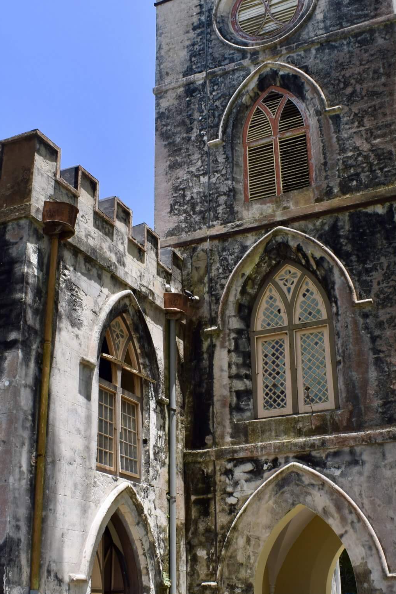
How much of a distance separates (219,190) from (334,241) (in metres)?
2.72

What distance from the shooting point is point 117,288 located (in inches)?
470

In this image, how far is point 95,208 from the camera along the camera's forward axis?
461 inches

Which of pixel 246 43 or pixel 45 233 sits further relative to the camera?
pixel 246 43

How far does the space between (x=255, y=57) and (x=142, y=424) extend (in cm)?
788

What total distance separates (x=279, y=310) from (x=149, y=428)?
316 cm

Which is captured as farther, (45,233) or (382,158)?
(382,158)

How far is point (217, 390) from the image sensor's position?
530 inches

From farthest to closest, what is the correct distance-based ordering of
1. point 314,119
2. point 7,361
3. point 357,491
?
point 314,119 → point 357,491 → point 7,361

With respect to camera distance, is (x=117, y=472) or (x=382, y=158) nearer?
(x=117, y=472)

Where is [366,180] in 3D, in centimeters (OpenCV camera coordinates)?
(291, -199, 1357)

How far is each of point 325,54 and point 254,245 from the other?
4.02 metres

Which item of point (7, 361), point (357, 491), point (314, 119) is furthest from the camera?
point (314, 119)

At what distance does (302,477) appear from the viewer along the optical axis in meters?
12.1

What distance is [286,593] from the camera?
1677 cm

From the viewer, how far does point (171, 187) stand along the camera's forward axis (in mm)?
15478

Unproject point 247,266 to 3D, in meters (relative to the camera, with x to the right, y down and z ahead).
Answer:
(0.88, -0.54, 14.03)

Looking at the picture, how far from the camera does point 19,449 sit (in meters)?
8.98

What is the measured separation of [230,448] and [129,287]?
3.14 metres

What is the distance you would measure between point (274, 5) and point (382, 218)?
5.78 m

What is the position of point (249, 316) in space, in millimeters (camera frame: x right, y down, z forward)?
(900, 341, 13844)

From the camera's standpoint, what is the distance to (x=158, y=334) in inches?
516

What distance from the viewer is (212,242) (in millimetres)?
14573
